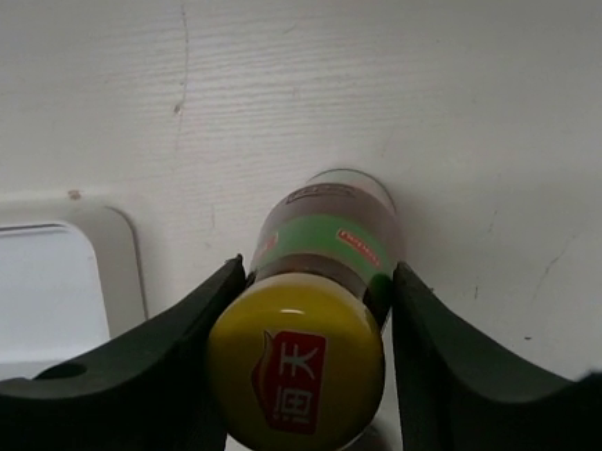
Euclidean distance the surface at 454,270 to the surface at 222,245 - 12 cm
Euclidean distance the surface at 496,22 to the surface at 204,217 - 18 cm
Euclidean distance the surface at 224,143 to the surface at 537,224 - 17 cm
